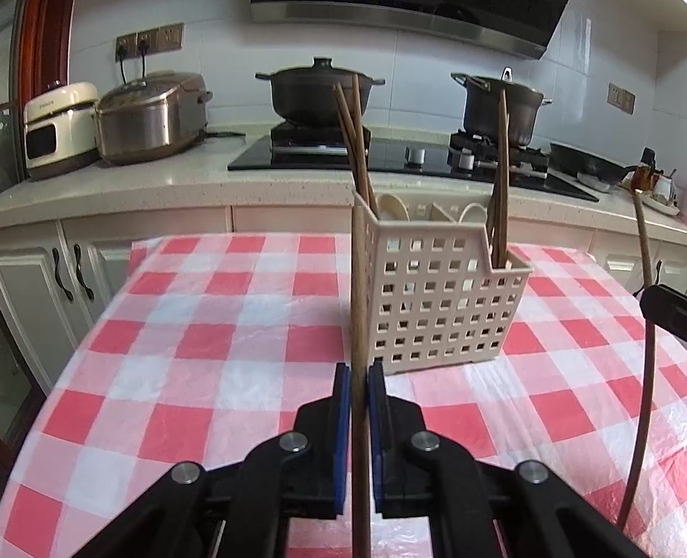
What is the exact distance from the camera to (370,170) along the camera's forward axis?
0.604 metres

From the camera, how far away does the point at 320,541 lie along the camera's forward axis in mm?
174

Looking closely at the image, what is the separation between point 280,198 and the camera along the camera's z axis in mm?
529

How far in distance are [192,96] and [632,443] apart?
3.376 ft

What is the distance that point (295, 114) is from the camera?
2.284 ft

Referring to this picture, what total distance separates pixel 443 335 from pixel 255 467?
0.250 meters

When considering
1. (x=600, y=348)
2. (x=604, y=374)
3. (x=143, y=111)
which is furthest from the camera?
(x=143, y=111)

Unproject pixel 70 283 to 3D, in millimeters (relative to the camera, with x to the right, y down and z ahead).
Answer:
(-593, 4, 588)

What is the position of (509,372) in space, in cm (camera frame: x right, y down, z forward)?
(16.5, 9.2, 31.2)

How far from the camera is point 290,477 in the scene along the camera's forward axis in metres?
0.068

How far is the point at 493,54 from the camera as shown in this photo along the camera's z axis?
0.915 meters

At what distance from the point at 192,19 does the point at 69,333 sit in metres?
0.973

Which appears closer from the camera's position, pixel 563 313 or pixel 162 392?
pixel 162 392

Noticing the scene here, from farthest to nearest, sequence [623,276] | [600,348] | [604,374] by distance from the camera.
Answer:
[623,276], [600,348], [604,374]

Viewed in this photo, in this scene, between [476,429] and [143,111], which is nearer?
[476,429]

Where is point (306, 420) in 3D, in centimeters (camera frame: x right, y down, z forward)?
(-1.0, 3.7, 8.6)

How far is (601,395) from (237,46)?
1.191m

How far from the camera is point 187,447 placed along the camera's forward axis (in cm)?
22.6

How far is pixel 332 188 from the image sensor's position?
0.527 metres

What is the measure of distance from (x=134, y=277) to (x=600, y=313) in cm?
67.4

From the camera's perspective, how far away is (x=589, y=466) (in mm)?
206

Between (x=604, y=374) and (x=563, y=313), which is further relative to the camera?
(x=563, y=313)

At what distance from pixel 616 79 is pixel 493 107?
876 mm
